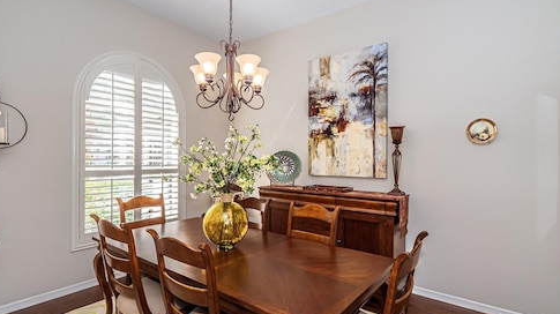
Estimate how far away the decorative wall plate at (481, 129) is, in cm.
261.7
